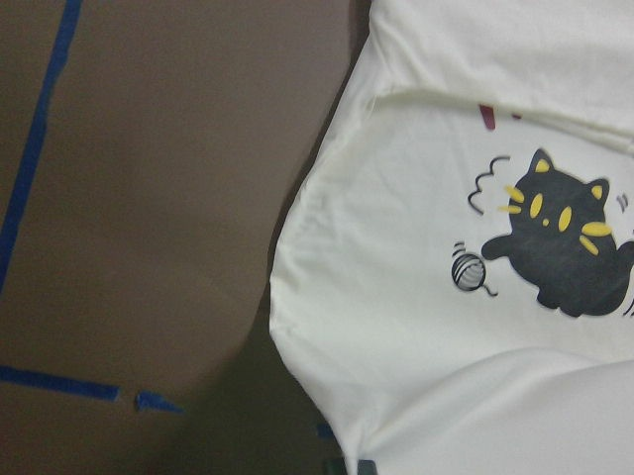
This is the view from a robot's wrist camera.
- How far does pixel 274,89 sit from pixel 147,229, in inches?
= 5.3
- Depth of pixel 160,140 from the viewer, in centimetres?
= 31.9
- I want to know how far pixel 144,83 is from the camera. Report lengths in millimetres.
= 315
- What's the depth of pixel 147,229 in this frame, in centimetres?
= 31.8
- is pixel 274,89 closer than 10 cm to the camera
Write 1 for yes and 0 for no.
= 0
